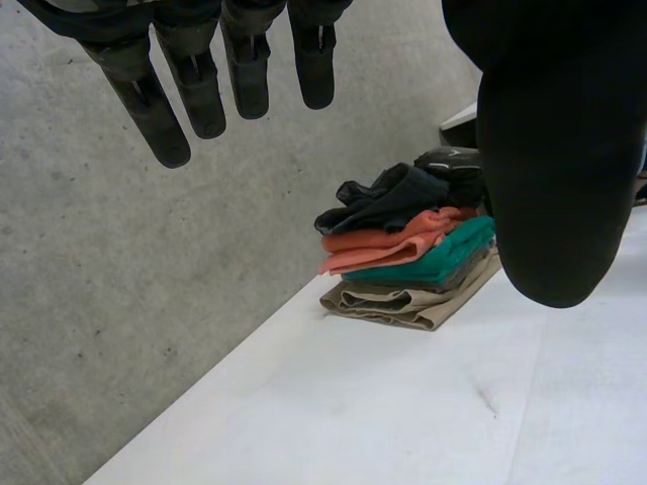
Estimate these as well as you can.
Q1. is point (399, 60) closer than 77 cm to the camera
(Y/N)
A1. N

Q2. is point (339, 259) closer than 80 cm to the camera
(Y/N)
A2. Y

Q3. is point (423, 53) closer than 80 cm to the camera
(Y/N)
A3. N

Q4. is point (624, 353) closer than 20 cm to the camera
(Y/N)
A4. N

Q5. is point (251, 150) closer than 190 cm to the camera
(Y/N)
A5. Y

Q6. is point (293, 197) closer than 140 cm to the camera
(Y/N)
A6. Y

